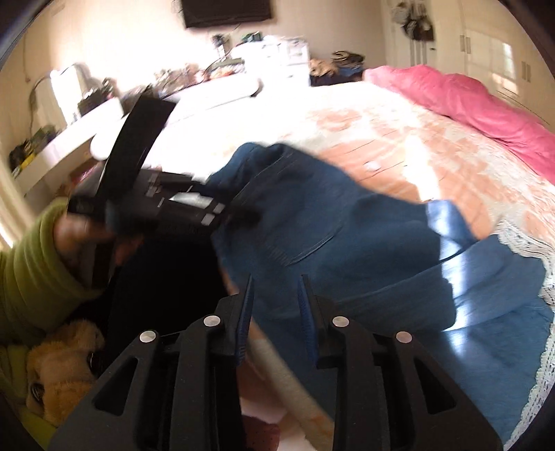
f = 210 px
distance from camera to the spot at pixel 213,163 - 370 millimetres
the spot at pixel 426,156 depth value - 302 millimetres
the spot at pixel 191,312 distance to camera - 184 millimetres
the spot at pixel 244,110 range from camera - 622 millimetres
